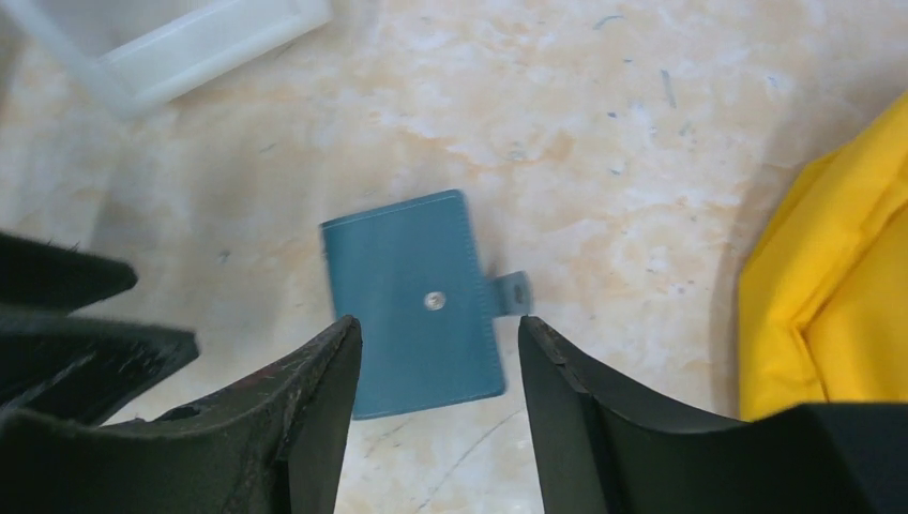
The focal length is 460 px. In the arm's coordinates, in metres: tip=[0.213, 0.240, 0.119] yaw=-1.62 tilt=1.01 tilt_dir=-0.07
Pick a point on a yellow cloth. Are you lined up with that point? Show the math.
Yellow cloth: pixel (823, 277)
Where the gripper would land, going straight down: (439, 325)
Error right in the image ~ 0.193 m
Error up in the image ~ 0.024 m
Image right, in the arm's axes = (cos(yaw), sin(yaw)) = (cos(-1.62), sin(-1.62)) = (-0.049, -0.999)
Image up, in the arm's axes = (-sin(yaw), cos(yaw)) = (0.999, -0.049)
Move = error right * image right + error up * image up = 0.193 * (-0.049, -0.999) + 0.024 * (0.999, -0.049) = (0.015, -0.194) m
Target = tip + move = (0.213, 0.240) + (0.015, -0.194) = (0.228, 0.046) m
Distance to move = sqrt(0.015**2 + (-0.194)**2) = 0.195 m
Lined up (within 0.02 m)? 0.195 >= 0.02, so no
